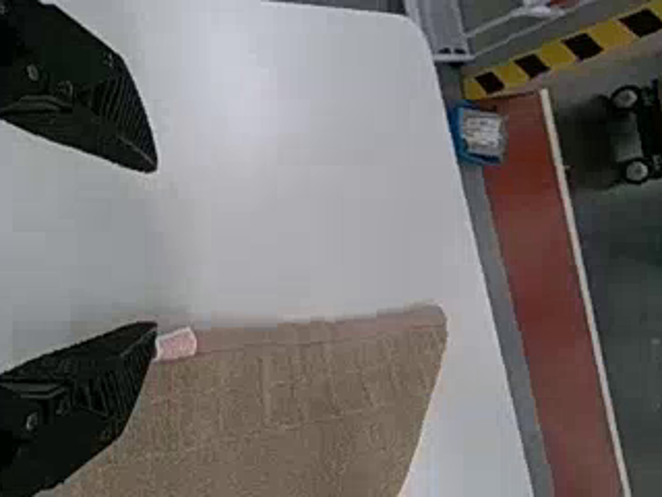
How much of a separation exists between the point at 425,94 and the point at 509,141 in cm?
206.7

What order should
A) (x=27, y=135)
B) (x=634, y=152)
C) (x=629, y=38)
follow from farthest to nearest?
(x=634, y=152), (x=629, y=38), (x=27, y=135)

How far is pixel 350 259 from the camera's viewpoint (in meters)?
0.368

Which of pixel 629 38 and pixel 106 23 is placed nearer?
pixel 106 23

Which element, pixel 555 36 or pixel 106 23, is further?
pixel 555 36

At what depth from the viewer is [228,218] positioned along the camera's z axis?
297 mm

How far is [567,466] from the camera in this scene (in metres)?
2.417

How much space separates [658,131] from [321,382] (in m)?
4.000

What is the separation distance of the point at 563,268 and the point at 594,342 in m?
0.595

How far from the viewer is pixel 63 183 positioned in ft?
0.764

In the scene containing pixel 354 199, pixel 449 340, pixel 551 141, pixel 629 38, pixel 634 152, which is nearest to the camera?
pixel 354 199

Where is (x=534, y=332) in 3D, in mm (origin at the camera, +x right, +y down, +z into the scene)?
(1034, 426, 2299)

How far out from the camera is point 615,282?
318.0 cm

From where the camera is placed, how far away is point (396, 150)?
420mm

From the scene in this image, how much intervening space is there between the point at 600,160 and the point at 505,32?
1893 millimetres

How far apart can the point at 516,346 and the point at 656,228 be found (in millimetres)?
2812

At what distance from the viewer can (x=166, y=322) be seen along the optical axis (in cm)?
26.3

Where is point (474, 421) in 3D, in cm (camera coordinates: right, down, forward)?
(14.7, 17.8, 46.4)

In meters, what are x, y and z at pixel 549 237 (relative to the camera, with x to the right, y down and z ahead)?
(1.214, -0.063, 2.520)

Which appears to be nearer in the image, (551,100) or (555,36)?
(555,36)

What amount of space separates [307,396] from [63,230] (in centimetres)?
19.2

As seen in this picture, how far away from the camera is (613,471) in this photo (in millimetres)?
2834

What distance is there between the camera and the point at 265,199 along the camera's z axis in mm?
318
